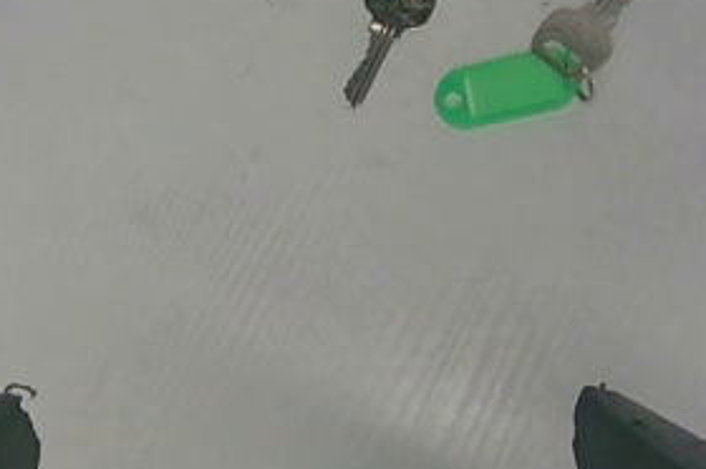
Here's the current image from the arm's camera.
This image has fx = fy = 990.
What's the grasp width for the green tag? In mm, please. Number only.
22
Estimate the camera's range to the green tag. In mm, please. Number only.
332
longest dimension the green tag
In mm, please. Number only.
43
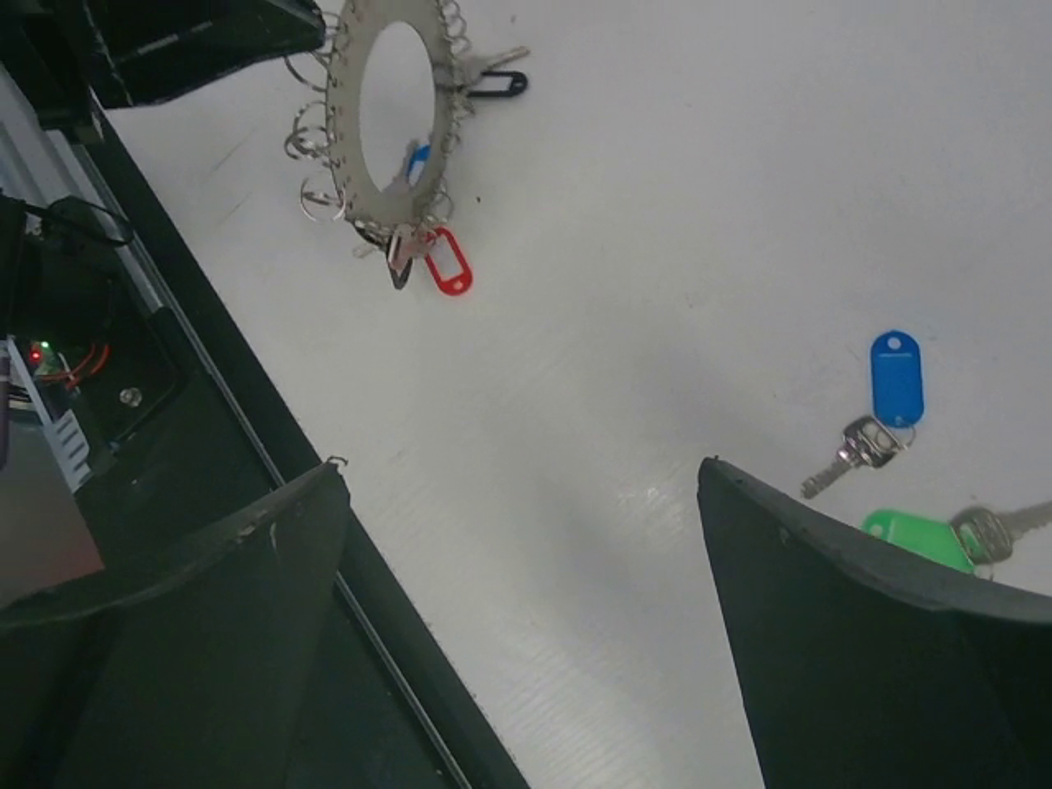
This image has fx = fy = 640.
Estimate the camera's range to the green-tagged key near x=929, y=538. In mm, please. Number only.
296
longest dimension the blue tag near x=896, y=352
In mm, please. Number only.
48
